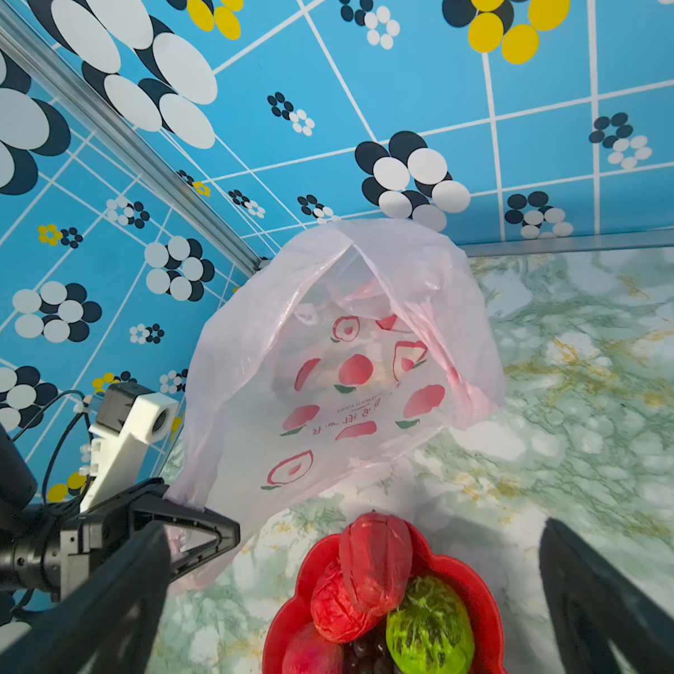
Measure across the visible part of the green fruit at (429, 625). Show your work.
True span: about 7.0 cm
Endpoints: (386, 625), (470, 625)
Span in the image = 470 - 386 = 84 px
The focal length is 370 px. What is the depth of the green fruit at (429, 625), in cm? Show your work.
Depth = focal length * true span / span in the image = 370 * 7.0 / 84 = 30.8 cm
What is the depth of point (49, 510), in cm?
29.1
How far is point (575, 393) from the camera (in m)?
0.402
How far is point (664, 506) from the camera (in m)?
0.323
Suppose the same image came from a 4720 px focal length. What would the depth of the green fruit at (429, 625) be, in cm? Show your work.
Depth = focal length * true span / span in the image = 4720 * 7.0 / 84 = 393.3 cm
